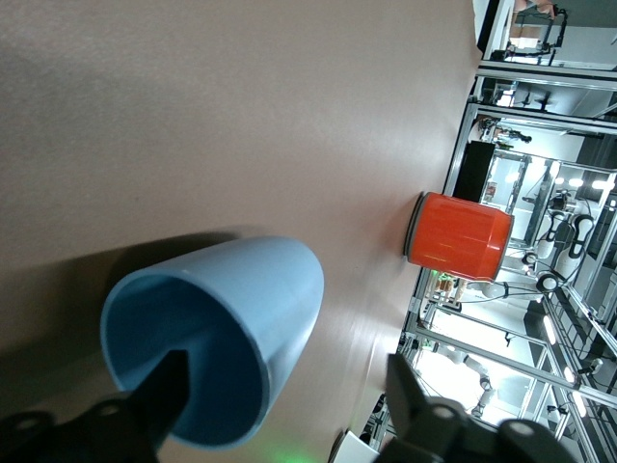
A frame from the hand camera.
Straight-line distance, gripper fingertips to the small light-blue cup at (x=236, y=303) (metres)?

0.050

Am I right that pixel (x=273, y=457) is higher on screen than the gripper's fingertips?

no

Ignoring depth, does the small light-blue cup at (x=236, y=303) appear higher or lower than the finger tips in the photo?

higher

